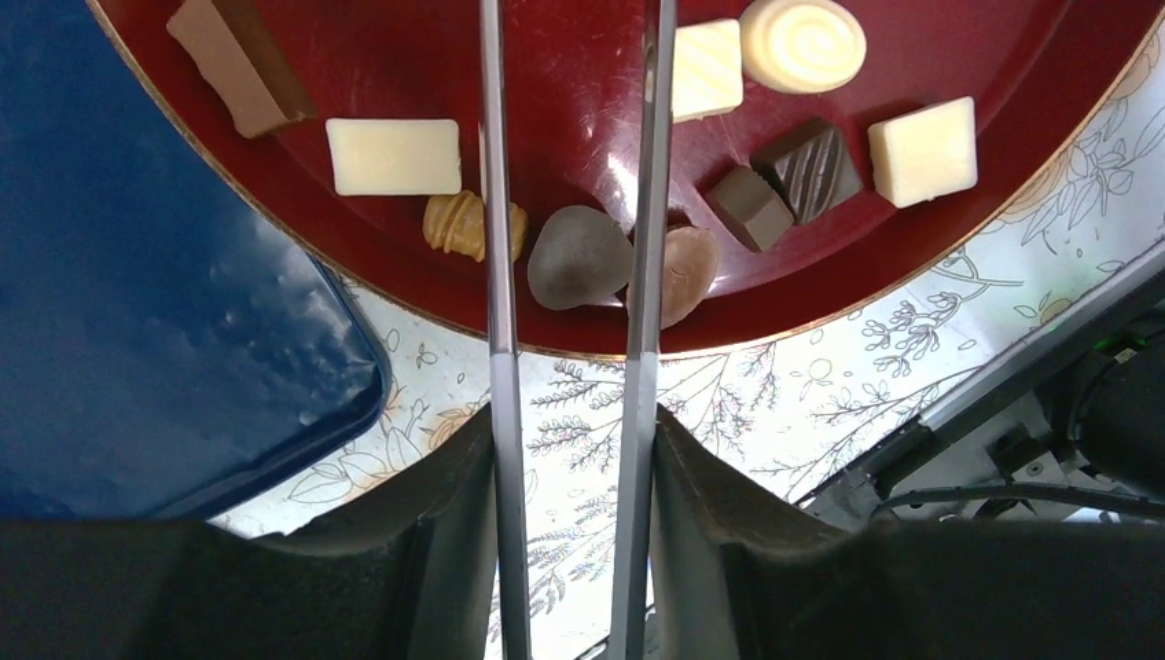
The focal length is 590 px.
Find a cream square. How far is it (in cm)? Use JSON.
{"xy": [919, 143], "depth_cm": 17.9}
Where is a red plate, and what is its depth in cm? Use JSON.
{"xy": [1029, 54], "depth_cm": 18.6}
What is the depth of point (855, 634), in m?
0.032
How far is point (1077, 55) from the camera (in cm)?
17.8
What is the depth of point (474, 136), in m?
0.183
